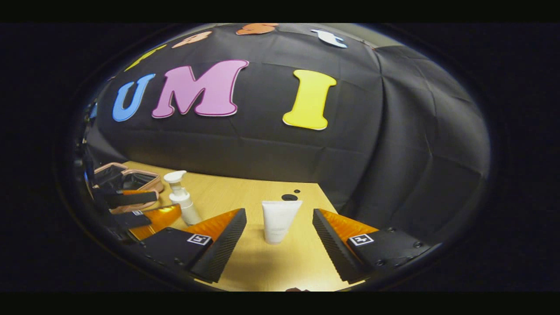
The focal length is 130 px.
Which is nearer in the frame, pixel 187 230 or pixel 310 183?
pixel 187 230

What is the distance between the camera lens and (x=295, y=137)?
0.470m

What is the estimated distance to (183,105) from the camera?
355 millimetres

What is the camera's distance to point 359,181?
2.000ft

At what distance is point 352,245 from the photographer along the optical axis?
0.055m

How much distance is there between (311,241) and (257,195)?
254 millimetres

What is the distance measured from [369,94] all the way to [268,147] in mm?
533

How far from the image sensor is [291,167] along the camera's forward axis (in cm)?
52.2

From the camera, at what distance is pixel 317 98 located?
16.19 inches

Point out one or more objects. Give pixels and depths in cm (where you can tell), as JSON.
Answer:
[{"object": "white tube", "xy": [279, 219]}, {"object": "pump bottle", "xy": [183, 199], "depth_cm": 19.1}, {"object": "wooden table", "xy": [244, 197], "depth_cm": 41.1}]

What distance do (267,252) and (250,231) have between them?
7.6 cm

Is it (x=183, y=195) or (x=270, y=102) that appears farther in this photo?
(x=270, y=102)

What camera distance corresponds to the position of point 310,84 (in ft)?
1.263

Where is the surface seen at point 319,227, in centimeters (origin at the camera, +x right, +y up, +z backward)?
(3.9, -7.7, -10.9)

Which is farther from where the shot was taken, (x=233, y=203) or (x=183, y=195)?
(x=233, y=203)

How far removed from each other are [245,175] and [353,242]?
50.9cm

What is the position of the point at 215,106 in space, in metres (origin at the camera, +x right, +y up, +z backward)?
(-0.220, 0.204, -0.384)

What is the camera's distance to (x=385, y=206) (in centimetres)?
44.3
